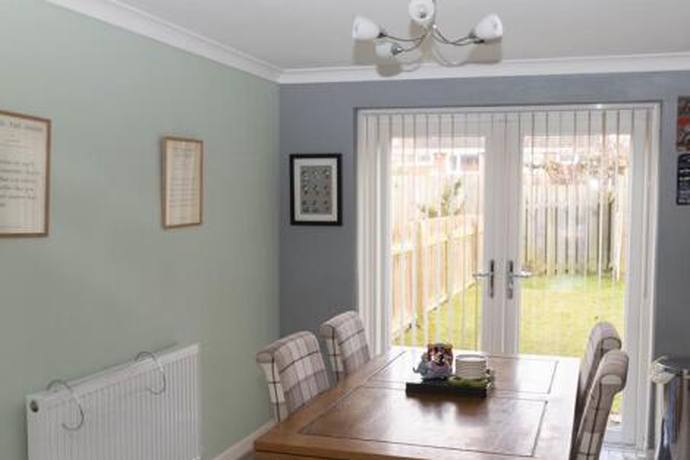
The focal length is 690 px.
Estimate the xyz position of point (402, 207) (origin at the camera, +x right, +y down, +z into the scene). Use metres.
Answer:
(0.38, -0.14, 4.42)

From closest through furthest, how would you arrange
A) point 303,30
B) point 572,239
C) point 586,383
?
point 586,383 < point 303,30 < point 572,239

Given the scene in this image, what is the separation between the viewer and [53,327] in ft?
9.31

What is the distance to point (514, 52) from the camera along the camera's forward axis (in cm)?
373

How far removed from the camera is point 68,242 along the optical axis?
9.51 ft

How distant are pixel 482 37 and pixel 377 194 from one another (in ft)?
7.35

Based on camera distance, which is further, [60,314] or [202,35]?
[202,35]

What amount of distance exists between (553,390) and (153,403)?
5.86 ft

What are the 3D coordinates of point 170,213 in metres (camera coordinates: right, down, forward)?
(-0.83, -0.08, 3.48)

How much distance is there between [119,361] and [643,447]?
2928mm

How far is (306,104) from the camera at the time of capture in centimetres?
451

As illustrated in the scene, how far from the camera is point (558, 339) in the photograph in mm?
4118

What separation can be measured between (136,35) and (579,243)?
2625 mm

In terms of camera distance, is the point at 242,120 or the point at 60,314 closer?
the point at 60,314

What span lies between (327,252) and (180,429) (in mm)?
1514

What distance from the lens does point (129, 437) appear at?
3.06 metres

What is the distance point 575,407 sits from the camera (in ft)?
7.91

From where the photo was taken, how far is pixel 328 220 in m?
4.48

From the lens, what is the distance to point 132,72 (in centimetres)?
324

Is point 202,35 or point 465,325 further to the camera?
point 465,325

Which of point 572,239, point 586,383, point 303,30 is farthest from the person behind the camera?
point 572,239

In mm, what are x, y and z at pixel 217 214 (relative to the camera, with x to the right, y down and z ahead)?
(-678, -78, 3909)

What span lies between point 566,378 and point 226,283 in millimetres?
2021
